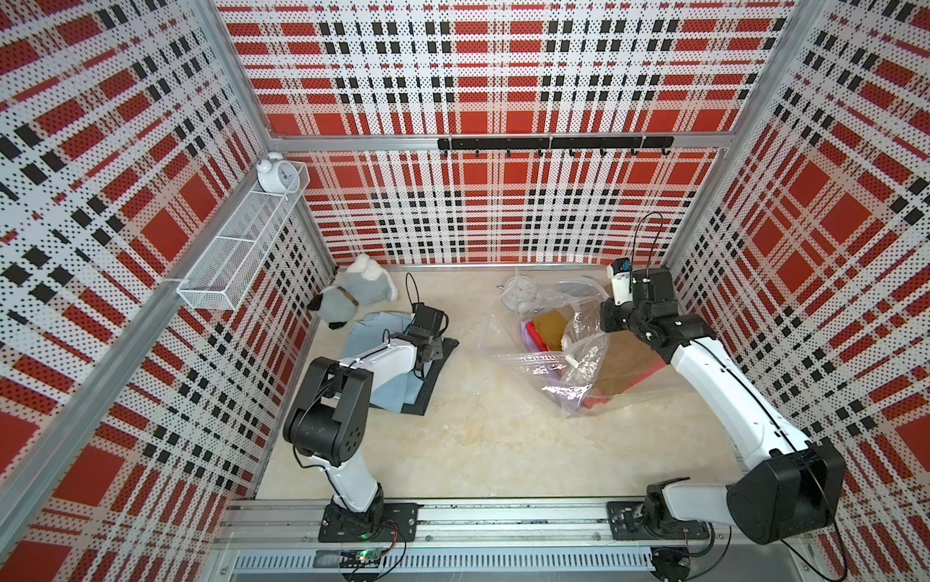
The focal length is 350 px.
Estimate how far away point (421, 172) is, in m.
1.008
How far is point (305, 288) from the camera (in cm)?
113.0
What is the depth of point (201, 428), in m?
0.706
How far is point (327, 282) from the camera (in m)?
1.270
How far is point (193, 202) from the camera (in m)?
0.686
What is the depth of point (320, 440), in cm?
47.6
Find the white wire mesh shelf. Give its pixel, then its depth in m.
(222, 279), 0.698 m
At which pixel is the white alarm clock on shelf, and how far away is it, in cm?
(276, 175), 81.1 cm
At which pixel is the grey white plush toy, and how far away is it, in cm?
(366, 280), 107.8 cm
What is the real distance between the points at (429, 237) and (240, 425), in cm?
73.7
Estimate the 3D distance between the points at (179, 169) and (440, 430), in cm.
76.3
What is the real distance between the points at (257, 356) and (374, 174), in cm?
57.2
